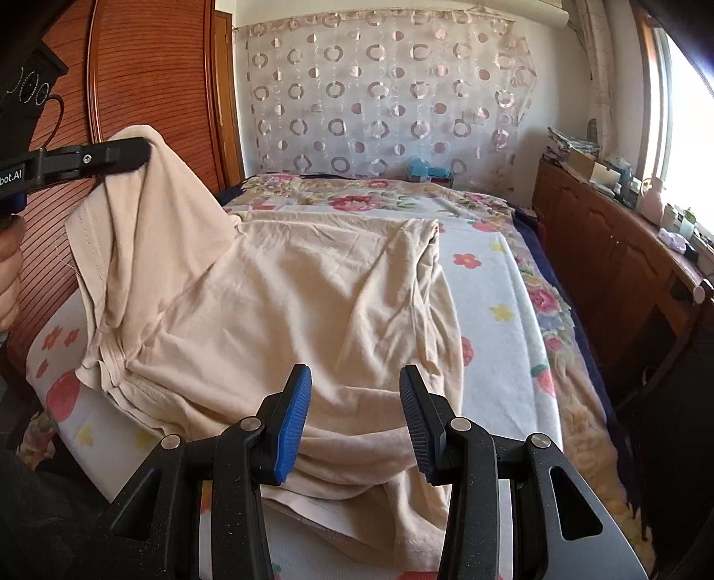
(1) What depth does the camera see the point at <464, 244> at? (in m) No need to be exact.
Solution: Approximately 0.32 meters.
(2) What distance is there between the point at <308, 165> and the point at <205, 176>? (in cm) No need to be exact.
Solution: It comes to 106 centimeters.
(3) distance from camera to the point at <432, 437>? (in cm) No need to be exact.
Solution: That's 7 centimeters.
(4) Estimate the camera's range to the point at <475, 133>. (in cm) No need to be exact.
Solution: Depth: 154 centimeters.
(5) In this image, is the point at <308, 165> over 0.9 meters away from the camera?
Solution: Yep.
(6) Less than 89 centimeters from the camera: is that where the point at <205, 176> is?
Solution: Nope.
